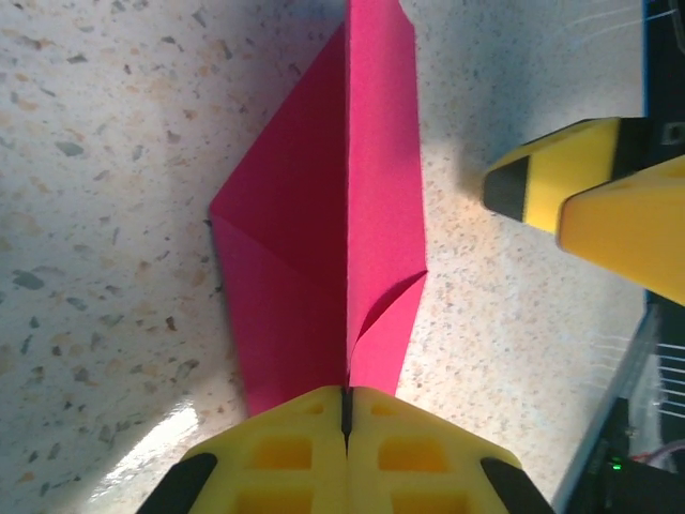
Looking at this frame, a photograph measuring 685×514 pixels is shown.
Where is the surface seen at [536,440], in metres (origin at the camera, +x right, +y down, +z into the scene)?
(0.127, 0.121, 0.271)

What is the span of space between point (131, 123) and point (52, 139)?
1.5 cm

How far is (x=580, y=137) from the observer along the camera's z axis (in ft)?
0.554

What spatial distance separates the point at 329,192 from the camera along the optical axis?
11.5 centimetres

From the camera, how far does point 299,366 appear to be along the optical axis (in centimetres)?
11.1

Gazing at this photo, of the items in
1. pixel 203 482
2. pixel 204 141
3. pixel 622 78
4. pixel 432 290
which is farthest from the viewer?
pixel 622 78

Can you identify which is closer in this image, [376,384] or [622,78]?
[376,384]

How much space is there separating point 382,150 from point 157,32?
7.4 cm

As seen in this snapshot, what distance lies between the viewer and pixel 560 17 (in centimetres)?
26.9

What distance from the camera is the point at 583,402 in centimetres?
34.6

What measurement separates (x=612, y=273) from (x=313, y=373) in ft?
1.281

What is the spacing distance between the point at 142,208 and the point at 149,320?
25mm

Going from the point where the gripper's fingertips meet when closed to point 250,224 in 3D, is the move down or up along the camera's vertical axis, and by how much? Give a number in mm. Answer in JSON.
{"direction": "up", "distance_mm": 42}

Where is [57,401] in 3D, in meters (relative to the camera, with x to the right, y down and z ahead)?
(-0.056, 0.029, 0.082)

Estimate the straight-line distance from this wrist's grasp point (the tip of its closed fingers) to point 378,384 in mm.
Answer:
56

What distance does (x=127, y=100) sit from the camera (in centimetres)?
8.8

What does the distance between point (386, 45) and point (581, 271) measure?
0.877 ft

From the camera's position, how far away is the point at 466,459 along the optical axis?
6.1 cm

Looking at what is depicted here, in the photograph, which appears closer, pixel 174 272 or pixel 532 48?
pixel 174 272

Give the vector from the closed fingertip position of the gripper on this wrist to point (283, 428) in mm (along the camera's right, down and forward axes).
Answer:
(-11, -5, -23)

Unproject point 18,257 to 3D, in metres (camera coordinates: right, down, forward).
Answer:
(-0.060, 0.000, 0.076)

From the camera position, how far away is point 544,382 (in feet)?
0.904

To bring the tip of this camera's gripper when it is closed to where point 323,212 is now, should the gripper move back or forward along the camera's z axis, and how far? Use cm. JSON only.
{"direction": "forward", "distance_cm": 2.0}

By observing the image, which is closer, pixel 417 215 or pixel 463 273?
pixel 417 215

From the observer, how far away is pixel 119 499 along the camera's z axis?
91 mm

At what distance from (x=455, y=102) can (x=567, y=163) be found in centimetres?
5.3

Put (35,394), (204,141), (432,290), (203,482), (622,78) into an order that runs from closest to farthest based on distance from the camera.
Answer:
(203,482), (35,394), (204,141), (432,290), (622,78)
